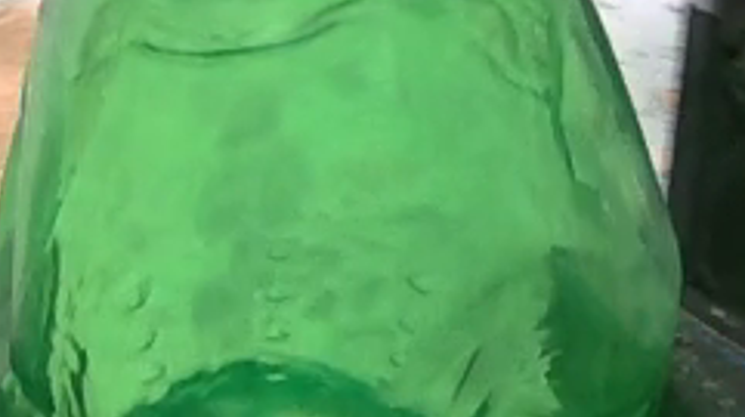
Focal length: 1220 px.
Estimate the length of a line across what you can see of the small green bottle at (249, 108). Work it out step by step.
Physical size ≈ 4.4 cm
Opposite edges: (23, 108), (629, 108)
Apparent size = 629 − 23 = 606 px
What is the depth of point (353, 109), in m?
0.072
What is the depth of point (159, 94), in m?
0.075
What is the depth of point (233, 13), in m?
0.072
